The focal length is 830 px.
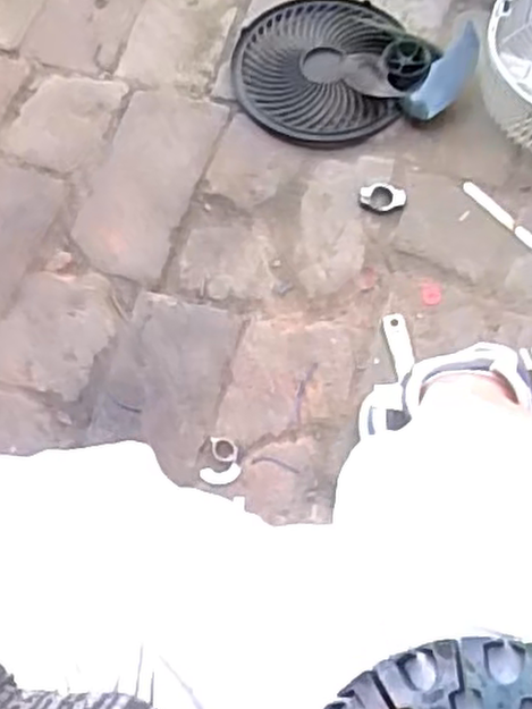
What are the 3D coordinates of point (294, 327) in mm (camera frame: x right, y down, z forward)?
(29, -27, 829)

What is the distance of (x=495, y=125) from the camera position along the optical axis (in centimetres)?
85.8

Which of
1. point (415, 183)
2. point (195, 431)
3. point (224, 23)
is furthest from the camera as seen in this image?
point (224, 23)

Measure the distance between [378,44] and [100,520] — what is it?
693 millimetres

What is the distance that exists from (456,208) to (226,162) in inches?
9.91

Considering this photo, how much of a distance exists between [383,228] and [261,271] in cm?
13.3

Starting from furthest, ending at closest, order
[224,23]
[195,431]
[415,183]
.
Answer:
[224,23] → [415,183] → [195,431]

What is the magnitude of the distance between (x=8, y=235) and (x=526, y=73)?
573 mm

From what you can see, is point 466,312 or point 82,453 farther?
point 466,312

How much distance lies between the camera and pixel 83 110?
37.73 inches

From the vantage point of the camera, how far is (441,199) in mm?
864

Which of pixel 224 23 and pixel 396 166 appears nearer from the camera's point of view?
pixel 396 166

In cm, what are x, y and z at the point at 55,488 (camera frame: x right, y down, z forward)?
(-10.3, 6.5, 40.5)

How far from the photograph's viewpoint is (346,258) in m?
0.849

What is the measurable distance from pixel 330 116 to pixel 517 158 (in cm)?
20.4

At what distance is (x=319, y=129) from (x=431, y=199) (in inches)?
5.77

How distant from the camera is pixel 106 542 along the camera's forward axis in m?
0.414

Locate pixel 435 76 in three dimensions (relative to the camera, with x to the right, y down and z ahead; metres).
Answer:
(0.183, -0.300, 0.902)

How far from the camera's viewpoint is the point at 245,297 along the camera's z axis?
847 millimetres

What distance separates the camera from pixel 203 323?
0.837 metres

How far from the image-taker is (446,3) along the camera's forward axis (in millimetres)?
971

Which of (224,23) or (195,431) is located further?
(224,23)

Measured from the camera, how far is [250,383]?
805mm
